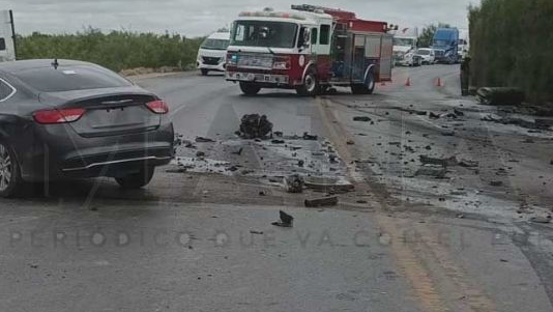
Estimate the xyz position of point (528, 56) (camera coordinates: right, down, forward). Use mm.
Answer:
(7132, -2814, 26051)

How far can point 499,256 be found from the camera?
25.2ft

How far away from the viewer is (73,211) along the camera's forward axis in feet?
31.1

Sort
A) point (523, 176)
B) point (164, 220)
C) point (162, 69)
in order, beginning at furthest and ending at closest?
1. point (162, 69)
2. point (523, 176)
3. point (164, 220)

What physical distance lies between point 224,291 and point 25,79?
4.70m

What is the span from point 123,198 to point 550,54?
17621 millimetres

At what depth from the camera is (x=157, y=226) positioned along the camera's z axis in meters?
8.79

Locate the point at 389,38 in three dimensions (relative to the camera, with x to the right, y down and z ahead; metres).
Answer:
(4.31, -4.45, 34.93)

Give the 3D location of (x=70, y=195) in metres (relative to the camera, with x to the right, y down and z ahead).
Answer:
(-2.33, 0.45, 10.44)

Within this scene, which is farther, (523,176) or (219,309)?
(523,176)

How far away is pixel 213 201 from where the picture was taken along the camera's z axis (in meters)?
10.2

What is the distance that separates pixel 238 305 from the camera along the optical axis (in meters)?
6.16

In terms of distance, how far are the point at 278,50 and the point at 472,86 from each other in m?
8.58

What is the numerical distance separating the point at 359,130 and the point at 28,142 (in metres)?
9.61

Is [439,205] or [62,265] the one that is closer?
[62,265]

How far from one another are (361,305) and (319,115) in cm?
1531

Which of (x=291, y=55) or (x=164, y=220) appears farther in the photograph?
(x=291, y=55)

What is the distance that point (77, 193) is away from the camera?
1059 cm

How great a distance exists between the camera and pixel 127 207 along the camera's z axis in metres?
9.76

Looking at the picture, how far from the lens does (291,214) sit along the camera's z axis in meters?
9.57

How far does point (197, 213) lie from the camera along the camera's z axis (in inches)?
374

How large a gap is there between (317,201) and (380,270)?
2.98 meters

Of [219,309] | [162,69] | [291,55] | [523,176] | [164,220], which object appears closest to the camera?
[219,309]
